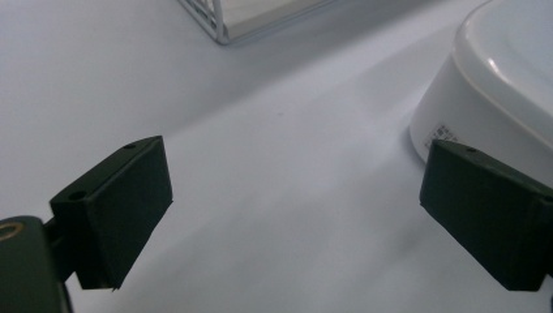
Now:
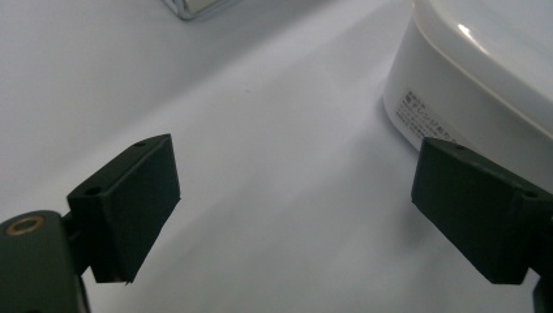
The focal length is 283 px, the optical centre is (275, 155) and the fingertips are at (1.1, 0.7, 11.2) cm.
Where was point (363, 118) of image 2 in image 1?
[388, 147]
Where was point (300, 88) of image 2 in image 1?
[330, 114]
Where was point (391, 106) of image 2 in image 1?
[419, 138]
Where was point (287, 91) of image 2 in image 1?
[318, 117]
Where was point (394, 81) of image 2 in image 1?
[423, 112]
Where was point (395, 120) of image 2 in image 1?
[422, 151]
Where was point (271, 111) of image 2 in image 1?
[302, 134]
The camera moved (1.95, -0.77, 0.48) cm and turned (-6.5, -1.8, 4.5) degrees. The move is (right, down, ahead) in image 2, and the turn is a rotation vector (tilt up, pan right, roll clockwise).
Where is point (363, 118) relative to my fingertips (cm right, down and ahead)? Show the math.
Match in image 1: (388, 147)
Lens distortion: small
Corrected for the turn = (388, 147) rotated by (6.5, 1.8, -4.5) degrees = (398, 105)
Parallax in x = 398 − 363 = 35 px
Pixels from centre = 398 − 275 = 123 px
Depth = (focal length × move right − pixels from centre × move ahead) / parallax = (283 × 1.95 − 123 × 0.48) / 35 = (551.85 − 59.04) / 35 = 492.81 / 35 = 14.1 cm
Right of the camera = (x − centre x) × depth / focal length = (363 − 275) × 14.1 / 283 = 4.4 cm
Down from the camera = (y − centre y) × depth / focal length = (118 − 155) × 14.1 / 283 = -1.8 cm
From the fingertips = (right, down, depth) − fingertips = (4.4, -1.8, 14.1) − (1.1, 0.7, 11.2) = (3.3, -2.5, 2.9) cm
Would closing now pinch that exact spot? no
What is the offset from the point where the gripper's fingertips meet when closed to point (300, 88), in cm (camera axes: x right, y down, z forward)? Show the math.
Match in image 1: (330, 114)
Lens distortion: small
Corrected for the turn = (330, 114) rotated by (6.5, 1.8, -4.5) degrees = (336, 75)
Parallax in x = 336 − 300 = 36 px
Pixels from centre = 336 − 275 = 61 px
Depth = (focal length × move right − pixels from centre × move ahead) / parallax = (283 × 1.95 − 61 × 0.48) / 36 = (551.85 − 29.28) / 36 = 522.57 / 36 = 14.5 cm
Right of the camera = (x − centre x) × depth / focal length = (300 − 275) × 14.5 / 283 = 1.3 cm
Down from the camera = (y − centre y) × depth / focal length = (88 − 155) × 14.5 / 283 = -3.4 cm
From the fingertips = (right, down, depth) − fingertips = (1.3, -3.4, 14.5) − (1.1, 0.7, 11.2) = (0.2, -4.1, 3.3) cm
Would closing now pinch that exact spot? no
